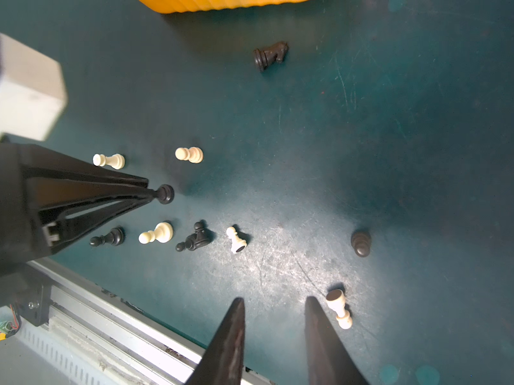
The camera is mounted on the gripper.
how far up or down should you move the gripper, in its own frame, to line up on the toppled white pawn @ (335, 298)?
Down 7.1 cm
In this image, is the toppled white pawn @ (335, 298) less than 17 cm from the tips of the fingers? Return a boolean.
True
